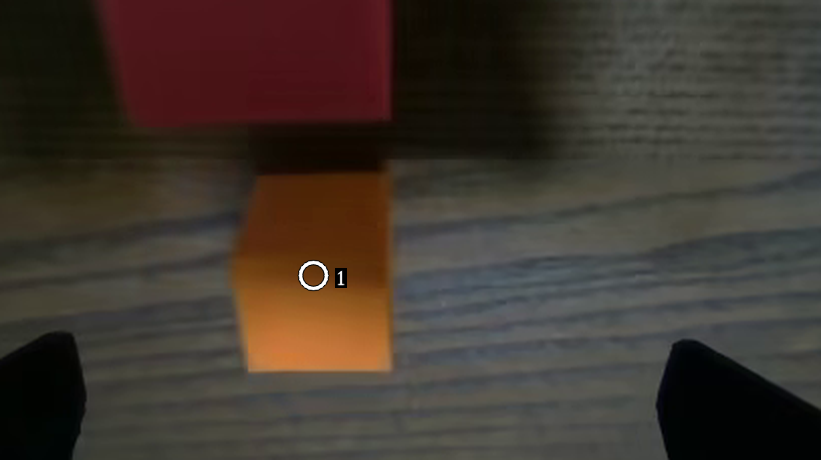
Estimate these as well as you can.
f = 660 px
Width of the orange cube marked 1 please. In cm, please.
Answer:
2.5 cm
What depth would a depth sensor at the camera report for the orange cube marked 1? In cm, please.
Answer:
10.3 cm
